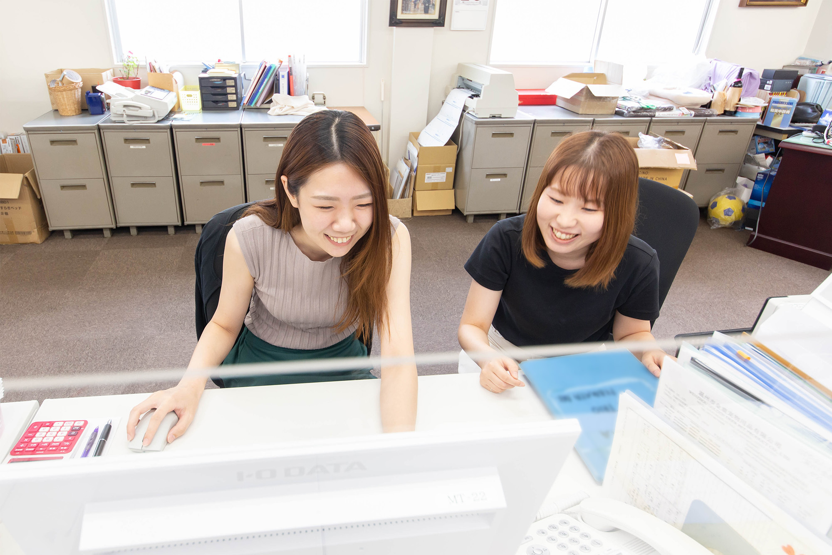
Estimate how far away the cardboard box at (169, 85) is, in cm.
321.7
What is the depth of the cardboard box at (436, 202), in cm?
369.9
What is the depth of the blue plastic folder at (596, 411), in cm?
106.8
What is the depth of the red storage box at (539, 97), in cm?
379.9
